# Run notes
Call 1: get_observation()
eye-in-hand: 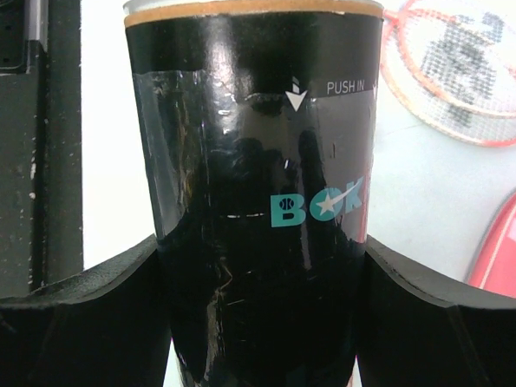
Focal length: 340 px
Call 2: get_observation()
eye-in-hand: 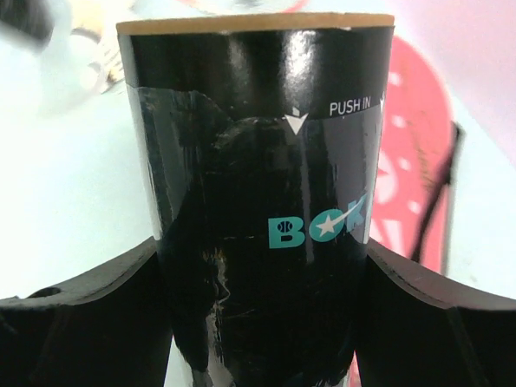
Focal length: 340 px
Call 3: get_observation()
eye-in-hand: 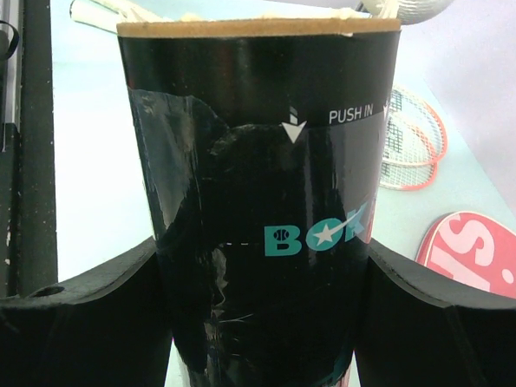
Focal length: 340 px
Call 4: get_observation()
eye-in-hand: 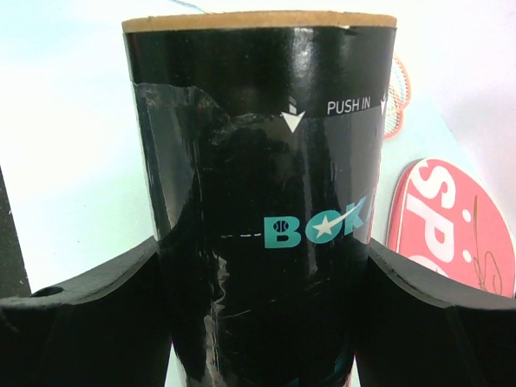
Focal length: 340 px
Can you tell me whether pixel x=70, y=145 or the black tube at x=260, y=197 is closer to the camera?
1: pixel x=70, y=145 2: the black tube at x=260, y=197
2: the black tube at x=260, y=197

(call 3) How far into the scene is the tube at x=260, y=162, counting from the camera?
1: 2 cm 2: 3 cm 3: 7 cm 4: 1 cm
3: 7 cm

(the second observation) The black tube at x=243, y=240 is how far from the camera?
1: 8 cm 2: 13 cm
1: 8 cm

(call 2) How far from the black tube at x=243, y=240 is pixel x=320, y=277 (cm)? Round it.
2 cm

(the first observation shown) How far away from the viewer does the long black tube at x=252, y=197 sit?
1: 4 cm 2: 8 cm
2: 8 cm

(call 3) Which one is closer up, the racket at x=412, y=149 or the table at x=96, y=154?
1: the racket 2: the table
2: the table

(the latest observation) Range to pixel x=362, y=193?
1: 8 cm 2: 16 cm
1: 8 cm

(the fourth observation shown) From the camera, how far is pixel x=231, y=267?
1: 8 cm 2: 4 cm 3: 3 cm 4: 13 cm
1: 8 cm

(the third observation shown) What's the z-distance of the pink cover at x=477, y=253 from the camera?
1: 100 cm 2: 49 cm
2: 49 cm

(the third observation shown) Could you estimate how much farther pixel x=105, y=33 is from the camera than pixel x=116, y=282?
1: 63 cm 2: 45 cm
2: 45 cm

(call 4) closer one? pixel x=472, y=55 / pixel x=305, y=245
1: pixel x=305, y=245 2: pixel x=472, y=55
1: pixel x=305, y=245

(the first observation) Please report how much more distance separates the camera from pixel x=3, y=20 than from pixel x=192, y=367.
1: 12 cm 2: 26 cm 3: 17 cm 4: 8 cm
2: 26 cm

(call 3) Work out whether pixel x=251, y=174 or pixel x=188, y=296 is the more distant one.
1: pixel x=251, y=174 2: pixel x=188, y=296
2: pixel x=188, y=296

